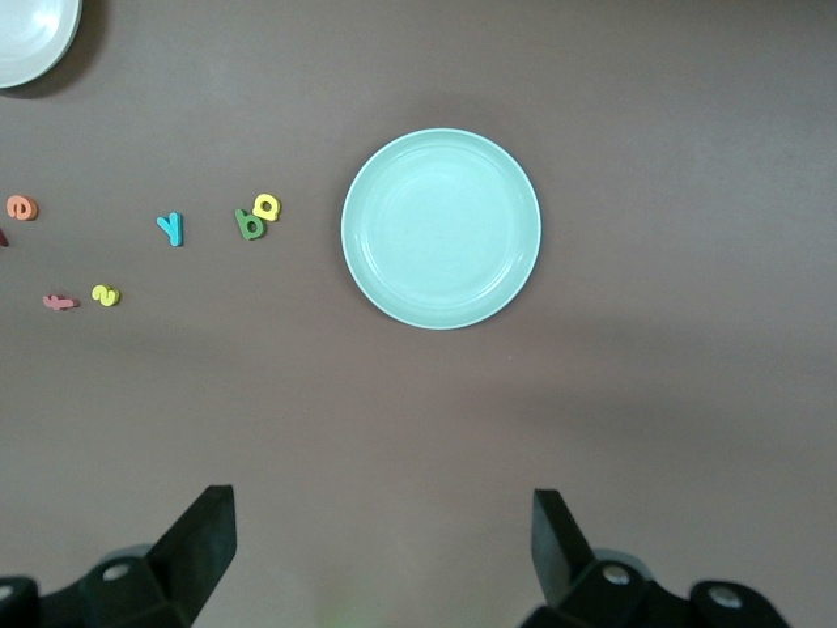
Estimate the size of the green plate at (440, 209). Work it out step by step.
Physical size ≈ 19.9 cm
Edge pixels: (441, 128), (441, 329)
Size in the image = 329 − 128 = 201 px
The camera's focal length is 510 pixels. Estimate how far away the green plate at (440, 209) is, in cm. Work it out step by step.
Depth = focal length × physical size / size in the image = 510 × 19.9 / 201 = 50.5 cm
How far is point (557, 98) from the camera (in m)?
0.49
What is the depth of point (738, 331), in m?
0.54
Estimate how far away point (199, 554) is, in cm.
12.5
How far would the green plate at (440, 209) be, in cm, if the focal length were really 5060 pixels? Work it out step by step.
Depth = focal length × physical size / size in the image = 5060 × 19.9 / 201 = 501.0 cm
